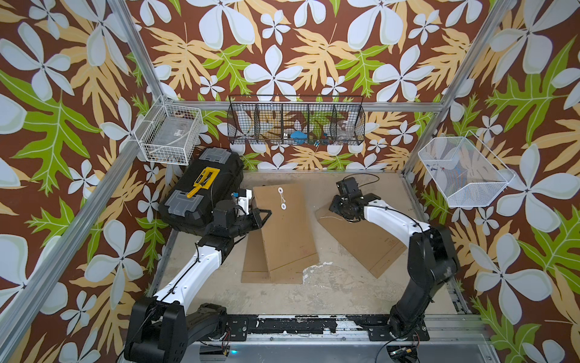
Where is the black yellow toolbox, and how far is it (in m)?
(198, 205), 0.866 m
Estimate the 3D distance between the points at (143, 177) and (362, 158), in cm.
103.0
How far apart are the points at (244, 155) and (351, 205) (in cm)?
70.1
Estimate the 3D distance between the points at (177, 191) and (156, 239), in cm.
22.3
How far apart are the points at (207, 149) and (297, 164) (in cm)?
47.4
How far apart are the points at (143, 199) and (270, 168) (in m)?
0.641
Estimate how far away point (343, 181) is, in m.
0.755
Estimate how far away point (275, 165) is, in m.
1.246
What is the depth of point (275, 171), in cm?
126.9
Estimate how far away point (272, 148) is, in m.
1.156
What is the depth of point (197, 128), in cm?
91.2
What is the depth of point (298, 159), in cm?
122.1
